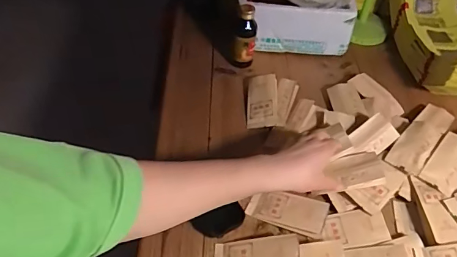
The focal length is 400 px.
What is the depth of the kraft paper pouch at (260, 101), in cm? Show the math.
Opposite edges: (262, 74), (262, 128)
True span ≈ 9.4 cm
Apparent span = 128 - 74 = 54 px
Distance = focal length · true span / apparent span = 400 · 9.4 / 54 = 69.6 cm
